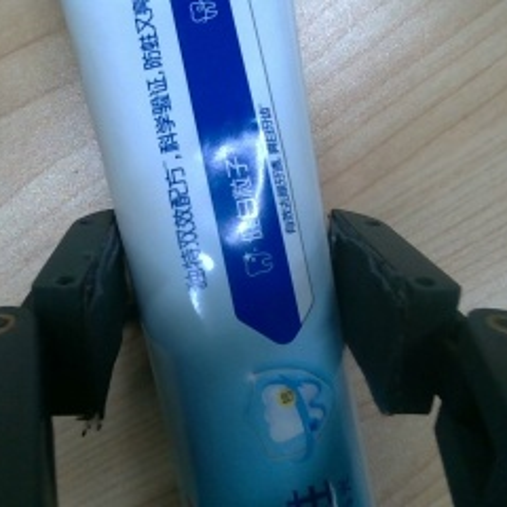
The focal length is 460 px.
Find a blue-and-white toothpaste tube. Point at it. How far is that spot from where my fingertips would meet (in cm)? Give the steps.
Where the fingertips would meet: pixel (237, 261), depth ≈ 11.2 cm
Blue-and-white toothpaste tube: pixel (191, 70), depth ≈ 7.5 cm
Forward = object depth - fingertip depth = 7.5 - 11.2 = -3.7 cm
Right of the fingertips ≈ -1.1 cm
Down from the fingertips ≈ -3.2 cm
Distance = sqrt(forward^2 + right^2 + down^2) = sqrt((-3.7)^2 + (-1.1)^2 + (-3.2)^2) = 5.0 cm
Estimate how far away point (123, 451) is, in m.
0.113
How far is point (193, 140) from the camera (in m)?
0.077
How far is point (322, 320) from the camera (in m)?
0.082
